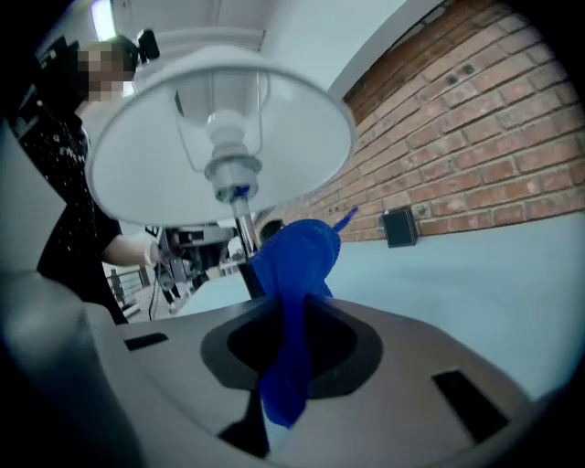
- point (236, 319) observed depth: 2.5 inches
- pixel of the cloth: (298, 257)
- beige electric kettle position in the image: not visible
